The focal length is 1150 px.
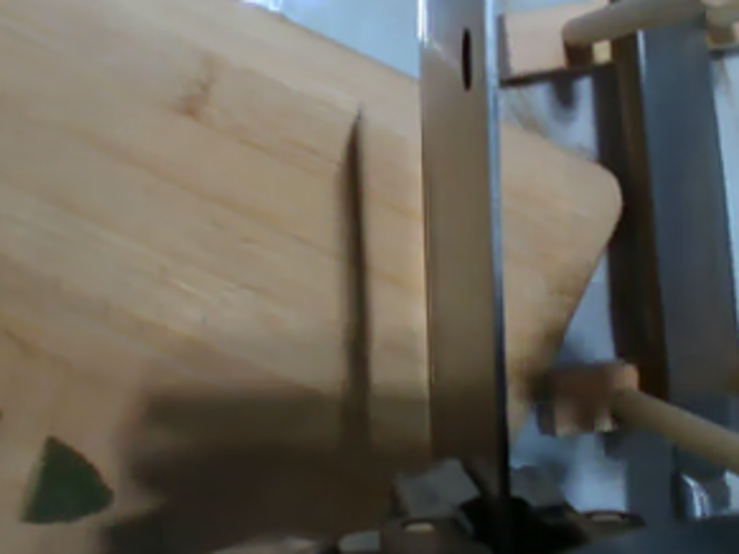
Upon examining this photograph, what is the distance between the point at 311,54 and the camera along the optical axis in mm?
336

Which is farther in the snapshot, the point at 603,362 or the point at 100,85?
the point at 603,362

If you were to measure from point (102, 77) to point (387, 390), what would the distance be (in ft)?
0.41

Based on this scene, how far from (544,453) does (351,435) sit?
2.60 inches

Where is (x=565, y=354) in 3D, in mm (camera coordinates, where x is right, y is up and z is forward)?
(62, -25, 373)

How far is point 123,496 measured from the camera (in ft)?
1.11

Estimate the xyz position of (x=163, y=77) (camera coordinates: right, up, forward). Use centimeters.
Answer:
(-6.0, 5.8, 33.0)

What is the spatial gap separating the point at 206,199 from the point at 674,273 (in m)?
0.14

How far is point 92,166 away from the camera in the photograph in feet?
1.08

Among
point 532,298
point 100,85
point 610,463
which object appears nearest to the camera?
point 100,85

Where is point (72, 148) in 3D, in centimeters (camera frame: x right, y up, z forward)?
(-8.6, 3.7, 32.8)

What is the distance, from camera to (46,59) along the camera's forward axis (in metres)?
0.33

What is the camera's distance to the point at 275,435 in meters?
0.34

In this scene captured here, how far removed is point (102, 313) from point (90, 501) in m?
0.05

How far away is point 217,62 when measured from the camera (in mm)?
332

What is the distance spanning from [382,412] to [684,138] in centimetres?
11.9

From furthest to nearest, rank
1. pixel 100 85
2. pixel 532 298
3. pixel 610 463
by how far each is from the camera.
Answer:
pixel 610 463, pixel 532 298, pixel 100 85

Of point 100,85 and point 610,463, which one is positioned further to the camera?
point 610,463

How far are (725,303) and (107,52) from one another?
0.645 feet

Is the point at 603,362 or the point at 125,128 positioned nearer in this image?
the point at 125,128

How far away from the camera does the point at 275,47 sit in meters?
0.33

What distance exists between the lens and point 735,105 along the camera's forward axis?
0.38m

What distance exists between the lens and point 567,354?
374mm
